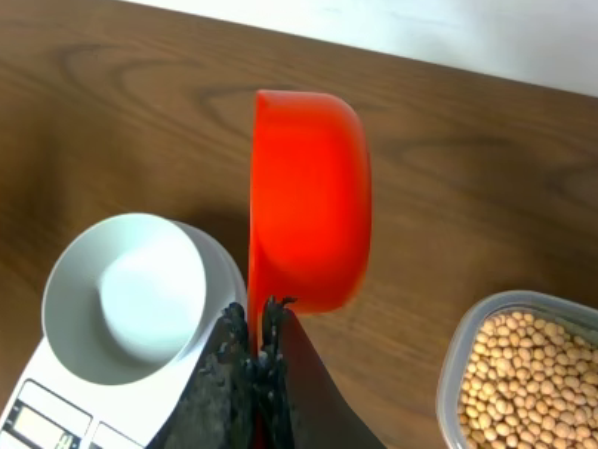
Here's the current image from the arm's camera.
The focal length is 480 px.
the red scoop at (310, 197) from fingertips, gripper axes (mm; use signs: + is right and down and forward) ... +15, -25, +20
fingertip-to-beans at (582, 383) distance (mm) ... 287
